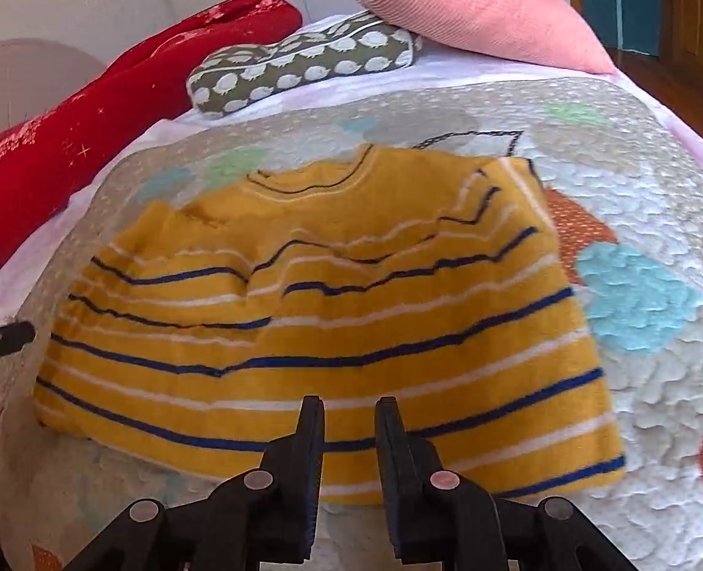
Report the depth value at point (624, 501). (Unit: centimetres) Its depth is about 12 cm.
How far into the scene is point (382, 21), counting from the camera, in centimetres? It's 51 cm away.
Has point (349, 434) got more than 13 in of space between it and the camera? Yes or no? No
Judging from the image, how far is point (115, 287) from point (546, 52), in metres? About 0.63 m, straight-line.
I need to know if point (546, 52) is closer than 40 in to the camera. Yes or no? Yes
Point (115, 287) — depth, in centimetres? Point (115, 287) sits about 29 cm away.
